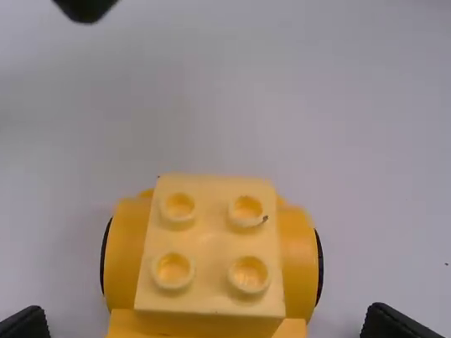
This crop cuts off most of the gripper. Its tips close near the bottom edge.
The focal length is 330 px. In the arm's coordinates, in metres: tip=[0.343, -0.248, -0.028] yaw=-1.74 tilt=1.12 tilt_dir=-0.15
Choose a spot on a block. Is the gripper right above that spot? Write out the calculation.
Block: at (209, 283)
Going straight down, the gripper lands at: (206, 323)
Gap right in the image ≈ 0.001 m
Gap up in the image ≈ -0.001 m
Image right, in the arm's axes = (cos(yaw), sin(yaw)) = (cos(-1.74), sin(-1.74)) = (-0.168, -0.986)
Image up, in the arm's axes = (-sin(yaw), cos(yaw)) = (0.986, -0.168)
Move = gap right × image right + gap up × image up = 0.001 × (-0.168, -0.986) + (-0.001) × (0.986, -0.168) = (-0.001, -0.001) m
Target = tip + move = (0.343, -0.248) + (-0.001, -0.001) = (0.342, -0.249) m
Length of the move = √((-0.001)² + (-0.001)²) = 0.001 m
Lined up (within 0.02 m)? 0.001 < 0.02, so yes
